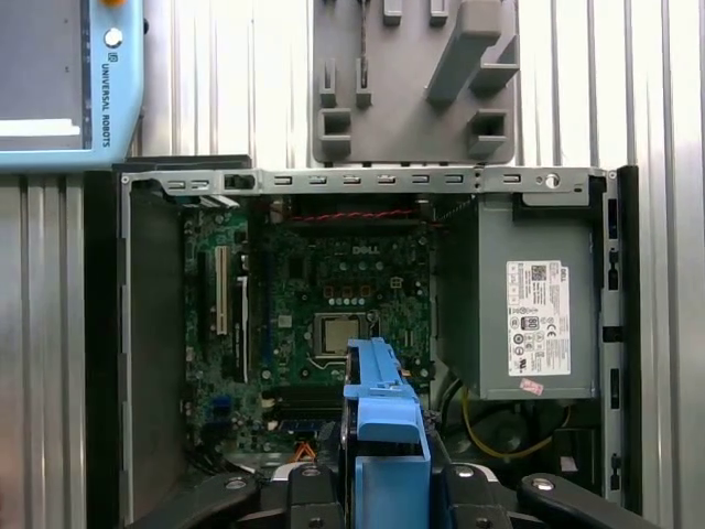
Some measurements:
Q: What is the depth value of point (657, 363) in centimetres?
A: 45.0
Q: Tell me how far it is between the green motherboard located at (329, 299) and point (115, 105). Measure in centimetres.
A: 27.5
Q: Please compare the green motherboard located at (329, 299) and the grey metal power-supply box located at (530, 320) and say which is nearer to the camera.
A: grey metal power-supply box
Q: Report the depth value at the blue-rimmed lettered pendant located at (118, 89). Measure in centimetres.
A: 41.0
